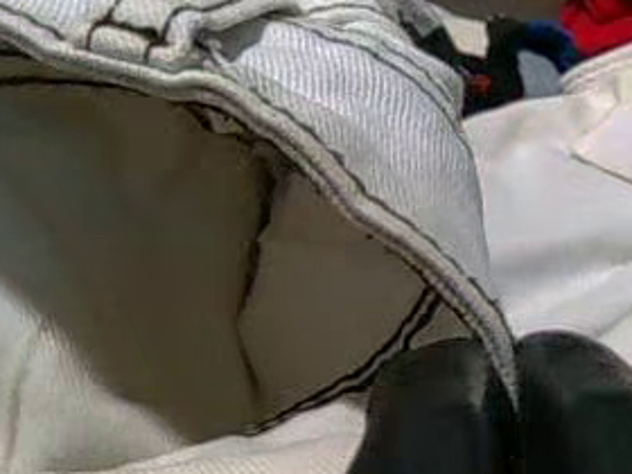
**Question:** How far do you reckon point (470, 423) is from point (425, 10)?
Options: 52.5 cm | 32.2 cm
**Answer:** 32.2 cm

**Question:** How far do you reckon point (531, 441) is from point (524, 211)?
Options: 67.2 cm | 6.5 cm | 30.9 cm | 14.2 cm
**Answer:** 14.2 cm

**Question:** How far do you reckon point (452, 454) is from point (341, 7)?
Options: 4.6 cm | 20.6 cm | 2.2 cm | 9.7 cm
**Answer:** 9.7 cm

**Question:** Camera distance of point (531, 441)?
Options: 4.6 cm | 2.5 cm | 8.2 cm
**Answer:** 8.2 cm

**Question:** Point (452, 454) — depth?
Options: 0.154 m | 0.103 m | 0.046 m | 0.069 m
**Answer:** 0.069 m

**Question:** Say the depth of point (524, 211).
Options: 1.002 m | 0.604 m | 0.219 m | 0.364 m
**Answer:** 0.219 m

